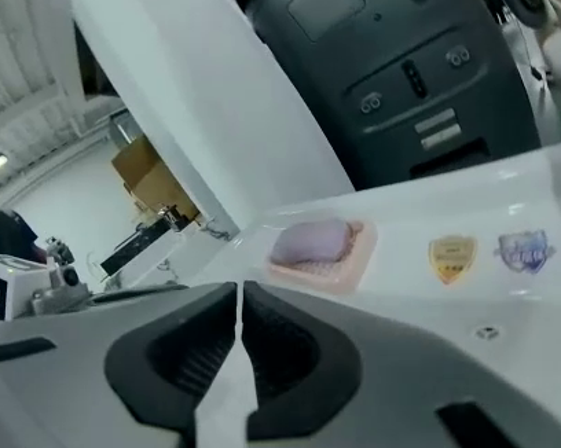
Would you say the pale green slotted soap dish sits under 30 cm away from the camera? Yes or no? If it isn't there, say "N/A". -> N/A
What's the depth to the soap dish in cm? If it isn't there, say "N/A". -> about 20 cm
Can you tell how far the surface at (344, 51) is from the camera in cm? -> about 38 cm
